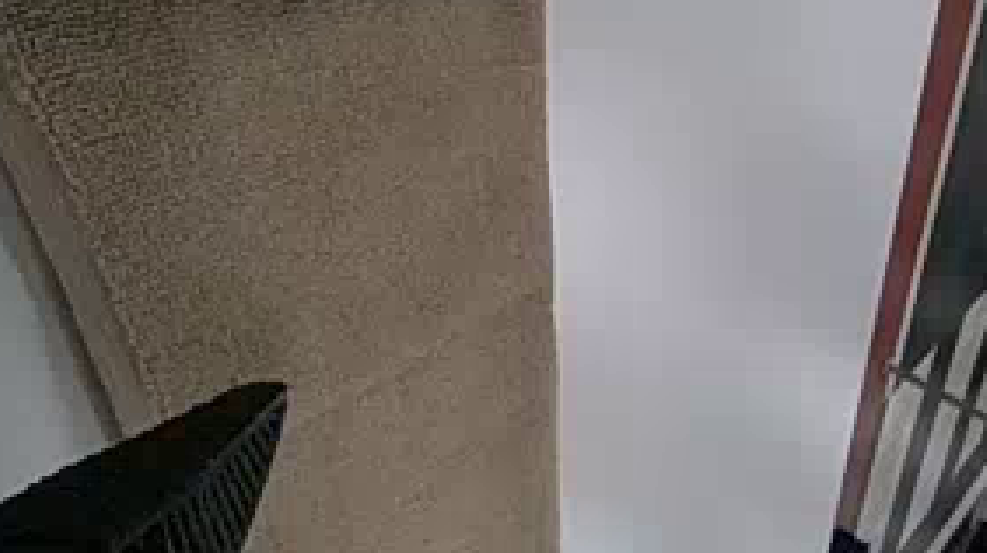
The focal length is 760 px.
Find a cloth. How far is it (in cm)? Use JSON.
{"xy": [267, 145], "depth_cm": 22.1}
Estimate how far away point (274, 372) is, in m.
0.248
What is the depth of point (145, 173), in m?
0.200
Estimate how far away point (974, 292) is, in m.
4.331
